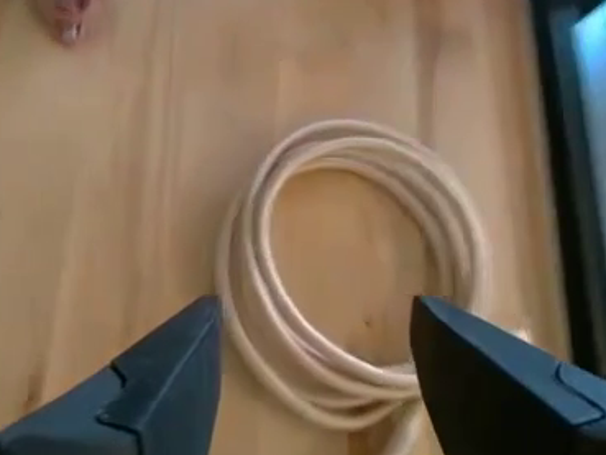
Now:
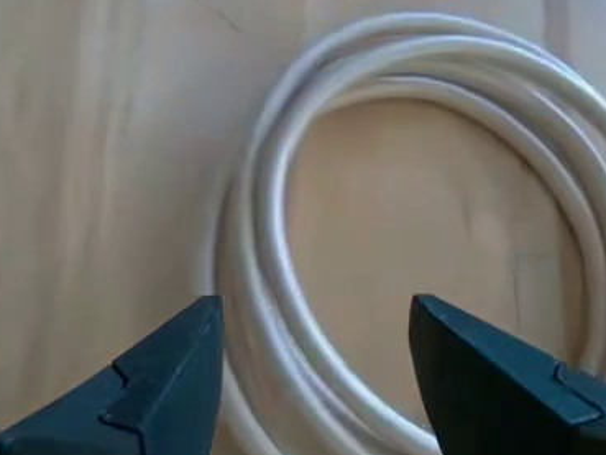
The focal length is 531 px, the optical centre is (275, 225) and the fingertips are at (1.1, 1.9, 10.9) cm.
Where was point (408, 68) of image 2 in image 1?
[338, 153]
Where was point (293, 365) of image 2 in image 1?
[278, 320]
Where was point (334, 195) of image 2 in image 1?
[294, 226]
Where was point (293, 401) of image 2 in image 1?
[277, 339]
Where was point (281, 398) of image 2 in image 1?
[271, 339]
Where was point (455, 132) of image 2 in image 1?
[364, 190]
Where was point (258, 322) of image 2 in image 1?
[256, 294]
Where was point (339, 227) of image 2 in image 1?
[297, 245]
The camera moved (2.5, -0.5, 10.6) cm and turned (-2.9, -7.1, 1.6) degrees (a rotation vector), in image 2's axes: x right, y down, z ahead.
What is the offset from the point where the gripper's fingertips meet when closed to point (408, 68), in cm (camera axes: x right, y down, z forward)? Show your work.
Match in image 1: (338, 153)
Lens distortion: small
Corrected for the turn = (338, 153) rotated by (2.9, 7.1, -1.6) degrees = (404, 121)
Parallax in y = 121 - 68 = 53 px
Pixels from centre = 121 - 225 = -104 px
Depth = (focal length × move down - pixels from centre × move ahead) / parallax = (531 × (-0.5) - (-104) × 10.6) / 53 = (-265.5 - (-1102.4)) / 53 = 836.9 / 53 = 15.8 cm
Right of the camera = (x - centre x) × depth / focal length = (408 - 275) × 15.8 / 531 = 4.0 cm
Down from the camera = (y - centre y) × depth / focal length = (68 - 225) × 15.8 / 531 = -4.7 cm
From the fingertips = (right, down, depth) - fingertips = (4.0, -4.7, 15.8) - (1.1, 1.9, 10.9) = (2.9, -6.6, 4.9) cm
Between the fingers? no
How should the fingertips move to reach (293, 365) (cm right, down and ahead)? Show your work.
Match in image 1: (278, 320)
Lens distortion: small
Corrected for the turn = (278, 320) rotated by (2.9, 7.1, -1.6) degrees = (346, 292)
Parallax in y = 292 - 365 = -73 px
Pixels from centre = 292 - 225 = 67 px
Depth = (focal length × move down - pixels from centre × move ahead) / parallax = (531 × (-0.5) - 67 × 10.6) / (-73) = (-265.5 - 710.2) / (-73) = -975.7 / (-73) = 13.4 cm
Right of the camera = (x - centre x) × depth / focal length = (293 - 275) × 13.4 / 531 = 0.5 cm
Down from the camera = (y - centre y) × depth / focal length = (365 - 225) × 13.4 / 531 = 3.5 cm
From the fingertips = (right, down, depth) - fingertips = (0.5, 3.5, 13.4) - (1.1, 1.9, 10.9) = (-0.6, 1.6, 2.5) cm
Between the fingers? no
